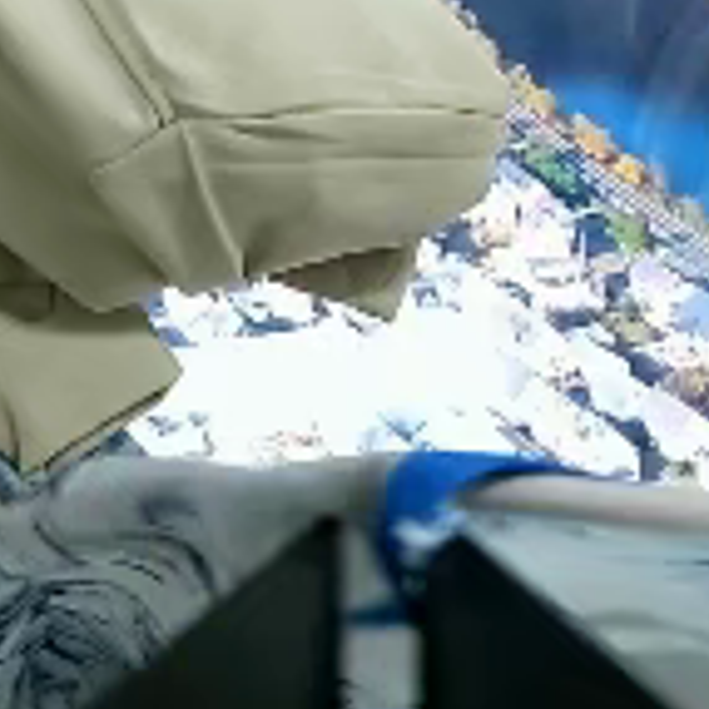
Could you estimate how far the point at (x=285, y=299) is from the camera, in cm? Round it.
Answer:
About 56 cm.
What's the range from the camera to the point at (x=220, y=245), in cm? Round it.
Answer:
About 49 cm.
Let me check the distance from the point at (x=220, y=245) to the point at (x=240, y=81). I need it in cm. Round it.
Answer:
About 7 cm.
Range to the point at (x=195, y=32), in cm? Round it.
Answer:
About 46 cm.
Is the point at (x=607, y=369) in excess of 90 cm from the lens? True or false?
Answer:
False.
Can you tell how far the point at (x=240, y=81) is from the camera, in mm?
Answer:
About 464 mm.
